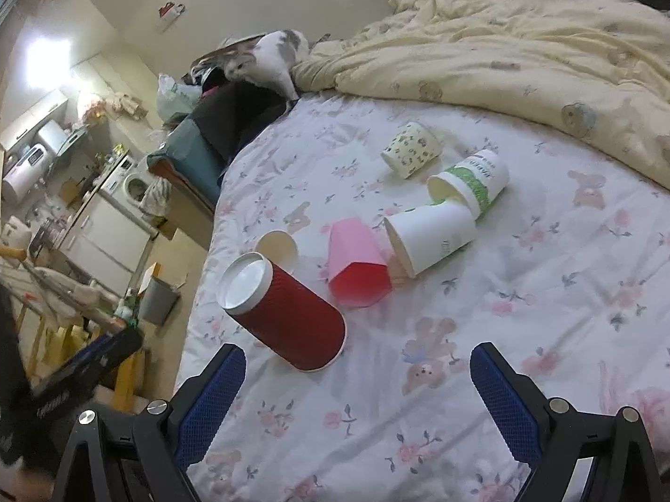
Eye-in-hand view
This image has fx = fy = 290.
(1) Looking at the picture, what's the actual width of the red ribbed paper cup? Use a full sentence.
Solution: In reality, the red ribbed paper cup is 6.6 cm wide.
(2) Which is nearer in depth, the beige quilt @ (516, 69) or the red ribbed paper cup? Use a full sentence.
Solution: Of the beige quilt and the red ribbed paper cup, nearest the camera position is the red ribbed paper cup.
